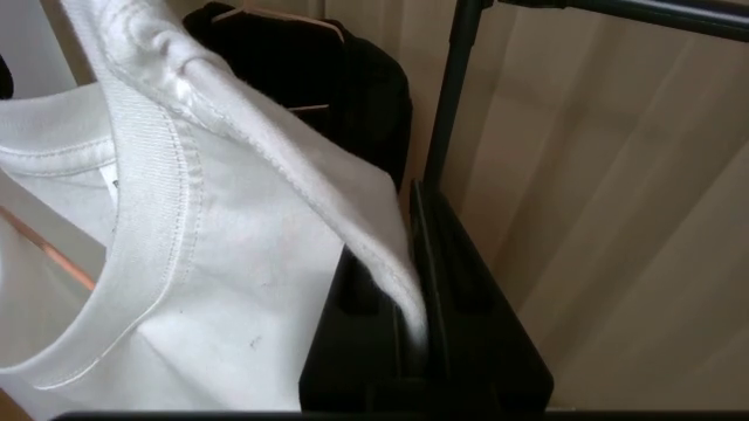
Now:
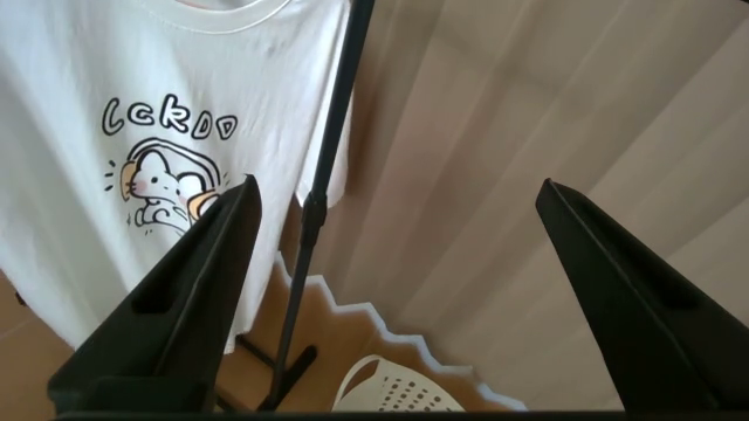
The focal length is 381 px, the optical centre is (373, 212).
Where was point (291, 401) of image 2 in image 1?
out of view
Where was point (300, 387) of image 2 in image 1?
out of view
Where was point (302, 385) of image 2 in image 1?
out of view
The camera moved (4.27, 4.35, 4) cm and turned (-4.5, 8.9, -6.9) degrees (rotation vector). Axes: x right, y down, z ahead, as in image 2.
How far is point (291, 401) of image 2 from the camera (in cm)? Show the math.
In image 1: out of view, so can't triangulate
Estimated depth ≈ 105.2 cm
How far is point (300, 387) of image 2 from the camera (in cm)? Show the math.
In image 1: out of view, so can't triangulate
Estimated depth ≈ 107.9 cm
